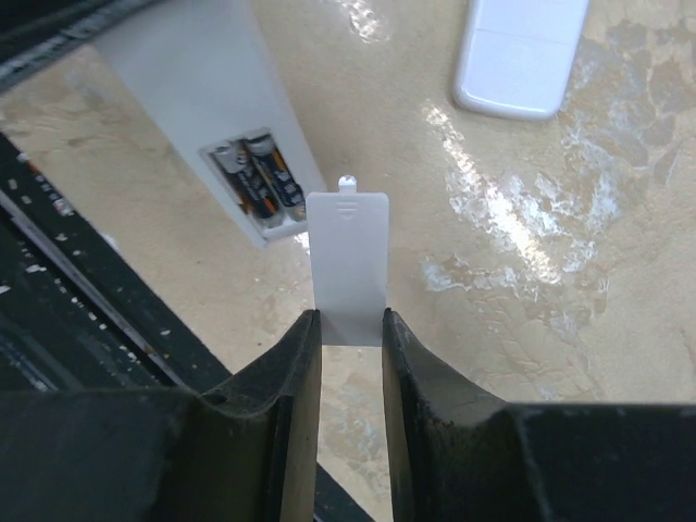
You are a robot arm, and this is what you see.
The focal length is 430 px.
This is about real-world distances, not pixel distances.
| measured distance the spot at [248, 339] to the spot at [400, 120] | 15.9 cm |
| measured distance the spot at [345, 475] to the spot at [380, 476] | 2.4 cm |
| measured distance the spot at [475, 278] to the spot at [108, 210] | 22.0 cm |
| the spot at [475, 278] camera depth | 25.1 cm |
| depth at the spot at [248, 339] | 26.9 cm |
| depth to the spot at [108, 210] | 25.0 cm |
